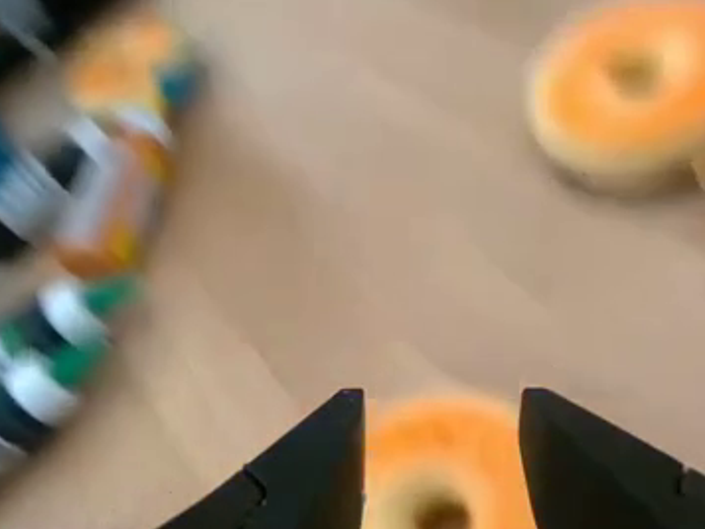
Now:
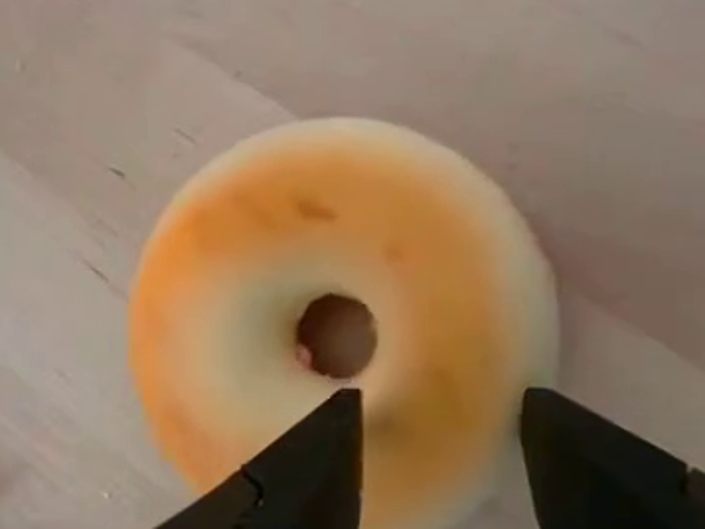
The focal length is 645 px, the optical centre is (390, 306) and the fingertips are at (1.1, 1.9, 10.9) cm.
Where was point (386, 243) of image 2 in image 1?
[479, 456]
